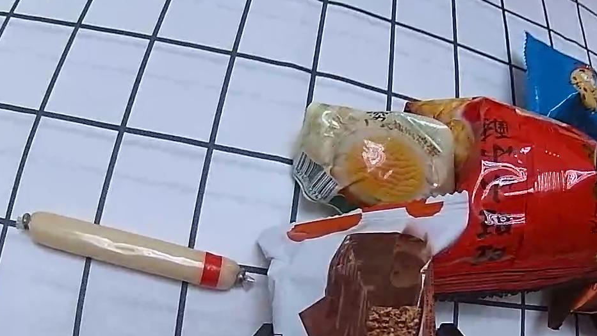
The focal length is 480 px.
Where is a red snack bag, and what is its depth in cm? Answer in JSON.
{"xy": [530, 210], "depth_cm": 15.8}
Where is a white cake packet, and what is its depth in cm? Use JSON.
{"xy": [357, 306], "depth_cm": 13.1}
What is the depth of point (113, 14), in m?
0.181
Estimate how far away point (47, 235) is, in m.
0.142
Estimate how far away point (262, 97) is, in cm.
19.6
